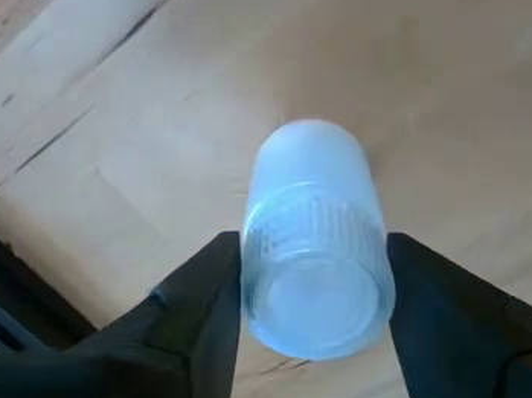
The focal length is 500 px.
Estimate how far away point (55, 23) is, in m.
0.139
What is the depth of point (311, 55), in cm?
13.7
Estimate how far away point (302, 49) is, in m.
0.136
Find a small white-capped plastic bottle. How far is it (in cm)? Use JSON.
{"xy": [310, 252], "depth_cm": 9.1}
